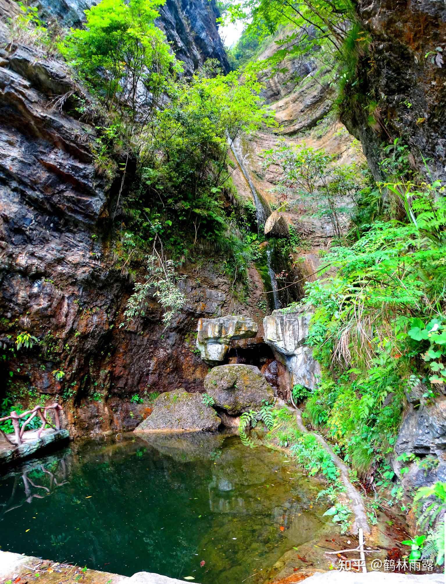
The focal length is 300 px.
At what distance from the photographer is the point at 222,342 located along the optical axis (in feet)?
27.9

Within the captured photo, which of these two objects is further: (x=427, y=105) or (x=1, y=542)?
(x=427, y=105)

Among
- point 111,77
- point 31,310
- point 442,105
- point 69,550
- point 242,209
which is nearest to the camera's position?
point 69,550

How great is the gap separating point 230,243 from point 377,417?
306 inches

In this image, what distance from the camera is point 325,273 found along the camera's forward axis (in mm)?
9617

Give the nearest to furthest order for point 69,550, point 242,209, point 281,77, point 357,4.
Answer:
point 69,550
point 357,4
point 242,209
point 281,77

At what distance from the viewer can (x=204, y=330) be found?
28.0 ft

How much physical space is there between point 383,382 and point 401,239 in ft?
6.12

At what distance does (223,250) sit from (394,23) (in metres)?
7.07

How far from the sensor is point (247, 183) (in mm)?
14023

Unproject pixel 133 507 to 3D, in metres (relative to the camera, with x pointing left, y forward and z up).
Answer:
(1.17, 3.97, -2.83)

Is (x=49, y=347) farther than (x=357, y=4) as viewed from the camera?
Yes

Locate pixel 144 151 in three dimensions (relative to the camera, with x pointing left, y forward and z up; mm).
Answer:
(2436, 9336, 4344)

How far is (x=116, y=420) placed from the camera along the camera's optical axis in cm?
764

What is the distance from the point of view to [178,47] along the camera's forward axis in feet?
51.4

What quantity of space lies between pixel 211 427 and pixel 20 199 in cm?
706

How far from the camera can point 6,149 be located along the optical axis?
22.9 feet

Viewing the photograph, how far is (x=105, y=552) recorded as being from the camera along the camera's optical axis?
3.05 m

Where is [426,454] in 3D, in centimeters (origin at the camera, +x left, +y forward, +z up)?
(-198, 294, -157)

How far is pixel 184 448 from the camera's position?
6250 mm

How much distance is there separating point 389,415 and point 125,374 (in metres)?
6.62

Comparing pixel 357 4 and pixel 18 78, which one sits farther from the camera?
pixel 18 78

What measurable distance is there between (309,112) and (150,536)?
61.7 feet
